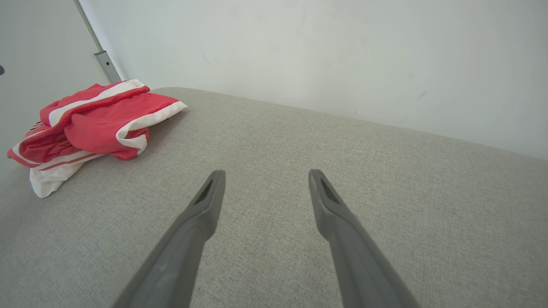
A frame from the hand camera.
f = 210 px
Input: How far away does the garment at (x=99, y=119) sit from the point where this was shot?
A) 17.6 cm B) 27.5 cm C) 11.3 cm
Output: B)
Input: Work out how far the point at (x=335, y=43) is from the camera's viewpoint.
A) 43.0 cm B) 73.6 cm C) 126.0 cm
Output: A)
Input: What distance separates the garment at (x=99, y=119) from the point at (x=66, y=205)?
A) 1.1 cm B) 11.4 cm C) 5.3 cm D) 2.4 cm
Output: B)
Input: distance from camera to the point at (x=209, y=147)?
A) 29.9 cm B) 9.2 cm C) 20.2 cm D) 13.7 cm
Output: A)
Input: Of the point at (x=270, y=27) and the point at (x=263, y=164), which one is farther from the camera?
A) the point at (x=263, y=164) B) the point at (x=270, y=27)
Output: B)
